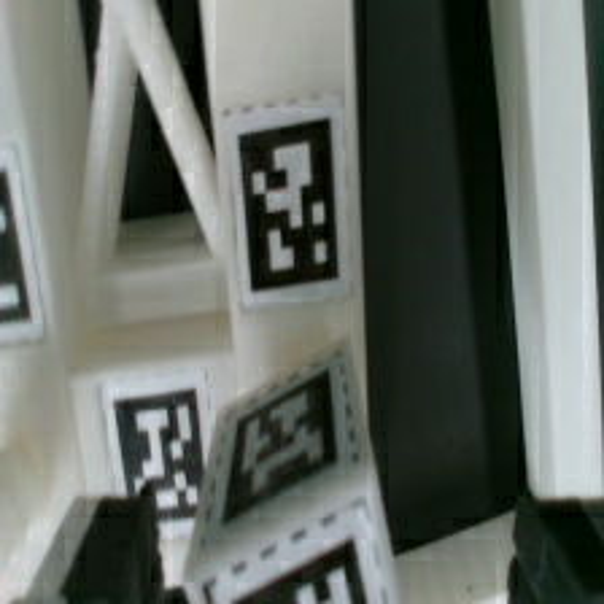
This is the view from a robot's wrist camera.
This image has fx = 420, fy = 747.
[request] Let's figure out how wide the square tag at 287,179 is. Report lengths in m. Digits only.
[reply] 0.024
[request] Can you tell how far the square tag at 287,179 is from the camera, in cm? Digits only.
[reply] 9.5
